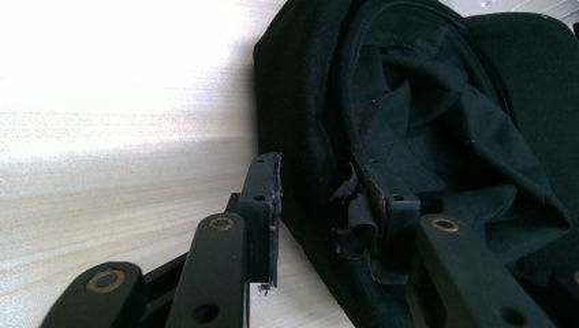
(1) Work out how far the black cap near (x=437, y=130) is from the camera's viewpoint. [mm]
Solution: Roughly 193 mm from the viewpoint.
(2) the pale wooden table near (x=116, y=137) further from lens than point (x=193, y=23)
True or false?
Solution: false
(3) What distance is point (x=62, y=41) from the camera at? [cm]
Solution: The depth is 11.4 cm.
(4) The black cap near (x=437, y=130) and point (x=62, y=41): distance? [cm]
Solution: Around 20.3 cm.
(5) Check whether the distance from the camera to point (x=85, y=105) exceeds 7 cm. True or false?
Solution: true
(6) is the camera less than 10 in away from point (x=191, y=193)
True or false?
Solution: true
